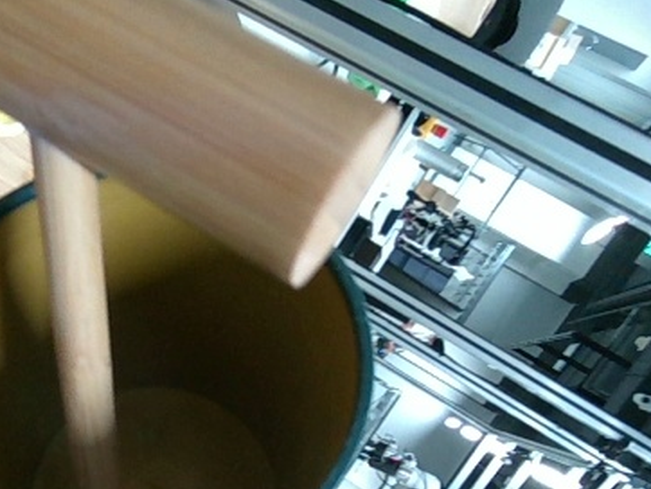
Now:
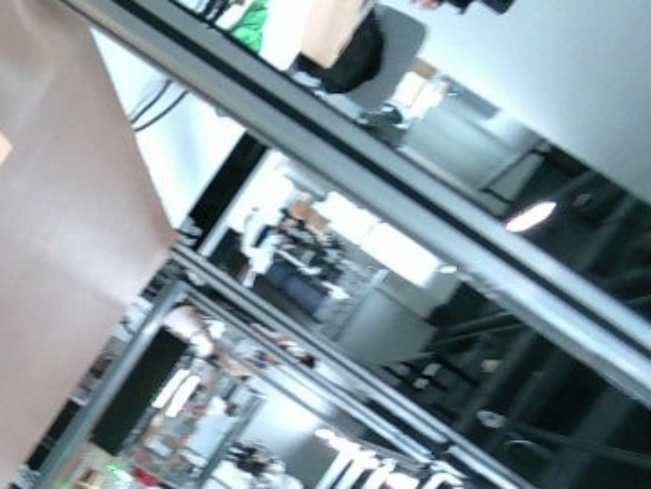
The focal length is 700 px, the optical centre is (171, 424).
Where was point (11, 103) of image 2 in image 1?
hidden
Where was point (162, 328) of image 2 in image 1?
hidden
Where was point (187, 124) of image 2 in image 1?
hidden
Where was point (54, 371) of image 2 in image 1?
hidden
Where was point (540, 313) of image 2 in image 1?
out of view
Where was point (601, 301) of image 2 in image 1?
out of view
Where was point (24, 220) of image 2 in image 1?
hidden
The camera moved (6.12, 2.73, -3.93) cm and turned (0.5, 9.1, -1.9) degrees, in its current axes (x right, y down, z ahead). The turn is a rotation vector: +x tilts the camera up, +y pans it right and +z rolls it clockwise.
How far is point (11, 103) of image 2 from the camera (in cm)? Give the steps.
Same point in image 1: hidden, so can't triangulate
Estimated depth: about 72.7 cm
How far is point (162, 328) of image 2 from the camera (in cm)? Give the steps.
Same point in image 1: hidden, so can't triangulate
Estimated depth: about 258.5 cm
